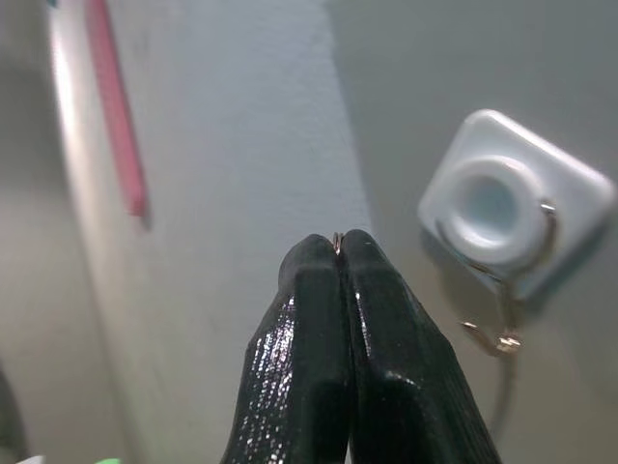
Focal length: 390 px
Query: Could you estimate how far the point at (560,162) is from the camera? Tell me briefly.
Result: The point at (560,162) sits about 8.8 cm away.
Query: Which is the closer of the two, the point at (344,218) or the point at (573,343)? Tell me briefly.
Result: Pretty sure it's the point at (573,343).
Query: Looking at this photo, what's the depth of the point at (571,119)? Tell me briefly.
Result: The point at (571,119) sits about 8.8 cm away.
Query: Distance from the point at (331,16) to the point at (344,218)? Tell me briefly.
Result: About 7.7 cm.
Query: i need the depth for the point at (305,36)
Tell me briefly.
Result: Its depth is about 16.1 cm.
